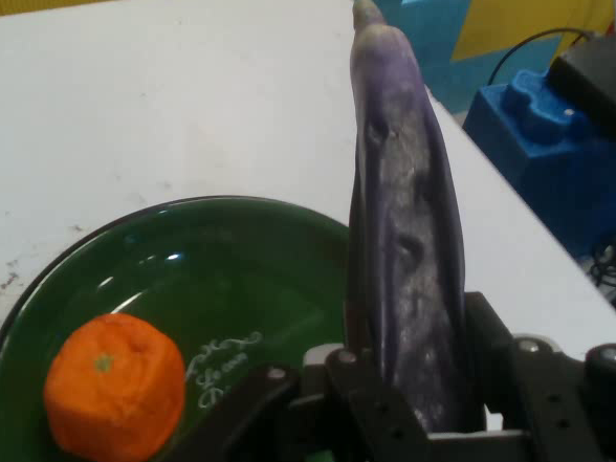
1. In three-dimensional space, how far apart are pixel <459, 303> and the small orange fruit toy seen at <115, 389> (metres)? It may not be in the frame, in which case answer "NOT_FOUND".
0.174 m
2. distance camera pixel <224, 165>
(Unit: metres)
0.441 m
